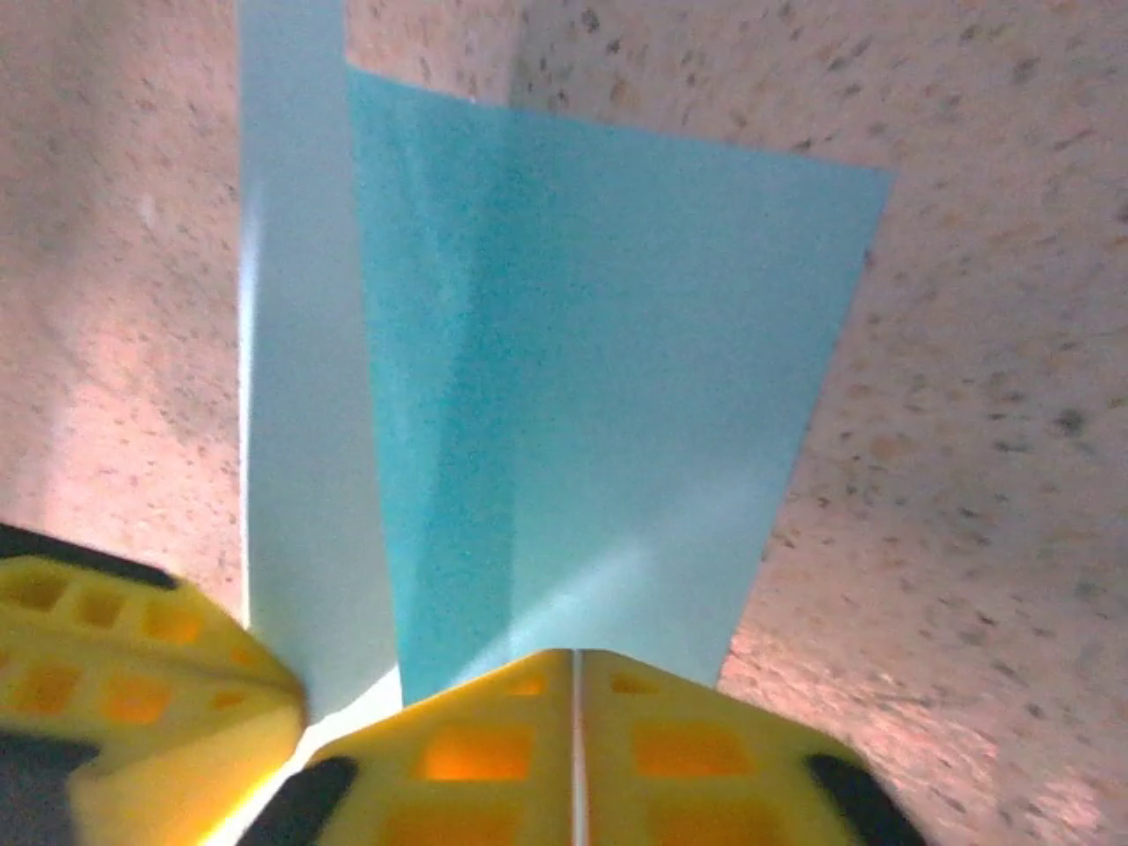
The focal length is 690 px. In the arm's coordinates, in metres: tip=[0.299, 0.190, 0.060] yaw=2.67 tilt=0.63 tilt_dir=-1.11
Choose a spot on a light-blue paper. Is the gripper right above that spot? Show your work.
Light-blue paper: at (601, 309)
Spot straight below the gripper: (706, 579)
Error right in the picture: about -0.023 m
Error up in the picture: about 0.054 m
Picture right, in the arm's axes = (cos(yaw), sin(yaw)) = (cos(2.67), sin(2.67)) = (-0.891, 0.454)
Picture up, in the arm's axes = (-sin(yaw), cos(yaw)) = (-0.454, -0.891)
Move = error right * picture right + error up * picture up = -0.023 * (-0.891, 0.454) + 0.054 * (-0.454, -0.891) = (-0.004, -0.059) m
New position = tip + move = (0.299, 0.190) + (-0.004, -0.059) = (0.295, 0.131) m
Distance to move = sqrt((-0.004)^2 + (-0.059)^2) = 0.059 m
Lined up (within 0.02 m)? 0.059 >= 0.02, so no
